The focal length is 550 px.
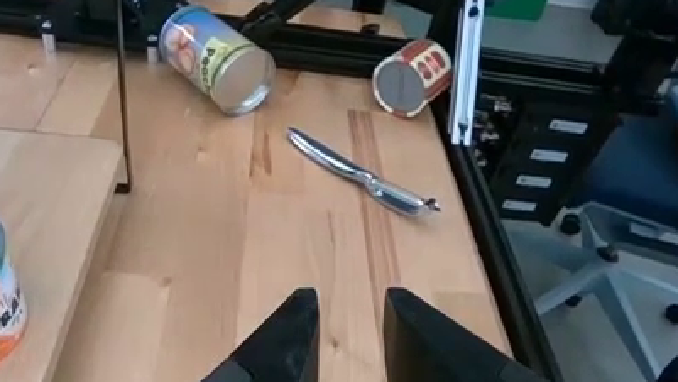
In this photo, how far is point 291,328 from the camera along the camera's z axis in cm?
8.4

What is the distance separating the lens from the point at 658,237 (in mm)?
1160

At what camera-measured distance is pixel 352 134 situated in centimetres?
54.5

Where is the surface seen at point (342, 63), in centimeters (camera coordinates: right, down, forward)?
(0.2, -14.2, 62.2)

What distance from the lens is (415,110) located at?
0.571 metres

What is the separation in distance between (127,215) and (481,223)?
29.0 cm

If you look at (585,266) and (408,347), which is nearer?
(408,347)

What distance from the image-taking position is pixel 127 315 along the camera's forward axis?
1.113ft

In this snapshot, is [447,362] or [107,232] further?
[107,232]

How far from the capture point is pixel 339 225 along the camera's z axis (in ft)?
1.450

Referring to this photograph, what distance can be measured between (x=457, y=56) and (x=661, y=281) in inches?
50.41

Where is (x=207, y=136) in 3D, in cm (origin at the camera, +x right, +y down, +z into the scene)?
(-12.2, -5.0, 49.8)

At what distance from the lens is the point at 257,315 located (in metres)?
0.361

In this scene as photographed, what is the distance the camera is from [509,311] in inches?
15.88

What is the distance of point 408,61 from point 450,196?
0.475 feet

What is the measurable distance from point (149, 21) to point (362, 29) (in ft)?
0.856

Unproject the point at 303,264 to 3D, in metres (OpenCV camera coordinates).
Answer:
(-0.027, 0.055, 0.404)

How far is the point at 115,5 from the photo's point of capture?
0.540 meters

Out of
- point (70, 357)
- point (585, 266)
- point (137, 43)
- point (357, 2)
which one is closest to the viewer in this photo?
point (70, 357)

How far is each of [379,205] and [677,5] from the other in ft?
1.298

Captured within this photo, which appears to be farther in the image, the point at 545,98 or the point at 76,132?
the point at 545,98

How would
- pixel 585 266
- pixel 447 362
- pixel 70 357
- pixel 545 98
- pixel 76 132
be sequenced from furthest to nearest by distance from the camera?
pixel 585 266, pixel 545 98, pixel 76 132, pixel 70 357, pixel 447 362

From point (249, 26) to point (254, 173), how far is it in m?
0.188
